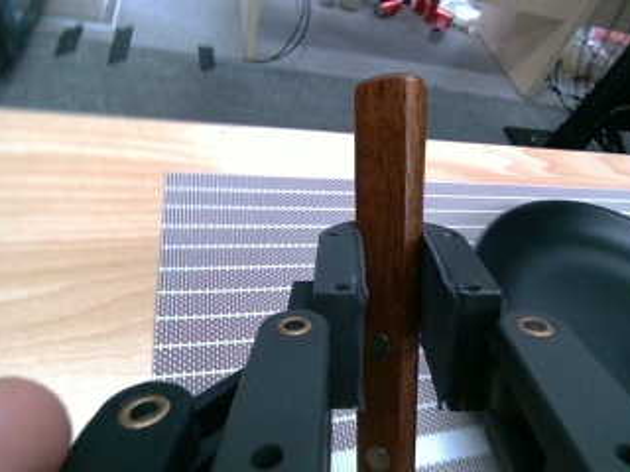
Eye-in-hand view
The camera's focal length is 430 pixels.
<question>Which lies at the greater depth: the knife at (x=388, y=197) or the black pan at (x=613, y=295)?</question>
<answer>The black pan</answer>
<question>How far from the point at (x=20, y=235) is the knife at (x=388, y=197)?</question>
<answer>Around 18.5cm</answer>
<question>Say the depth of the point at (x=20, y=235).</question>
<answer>Around 20.3cm</answer>
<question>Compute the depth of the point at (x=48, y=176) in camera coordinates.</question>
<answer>Around 22.5cm</answer>
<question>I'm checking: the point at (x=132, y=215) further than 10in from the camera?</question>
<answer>No</answer>
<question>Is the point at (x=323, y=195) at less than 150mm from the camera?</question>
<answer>No</answer>
